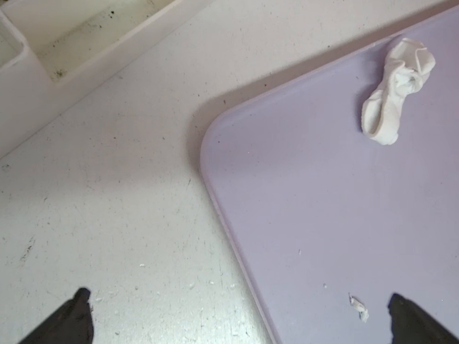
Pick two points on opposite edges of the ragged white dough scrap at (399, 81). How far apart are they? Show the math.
Physical size ≈ 9.0 cm
Opposite edges: (371, 138), (419, 42)
Size in the image = √((419 − 371)² + (138 − 42)²) = 107 px
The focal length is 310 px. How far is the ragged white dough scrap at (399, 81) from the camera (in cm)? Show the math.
Distance from the camera = focal length × physical size ÷ size in the image = 310 × 9.0 ÷ 107 = 26.1 cm
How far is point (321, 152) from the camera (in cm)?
24.7
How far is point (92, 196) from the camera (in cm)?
18.7
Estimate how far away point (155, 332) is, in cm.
19.1
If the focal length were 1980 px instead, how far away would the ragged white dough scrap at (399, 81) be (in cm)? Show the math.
Distance from the camera = focal length × physical size ÷ size in the image = 1980 × 9.0 ÷ 107 = 166.5 cm
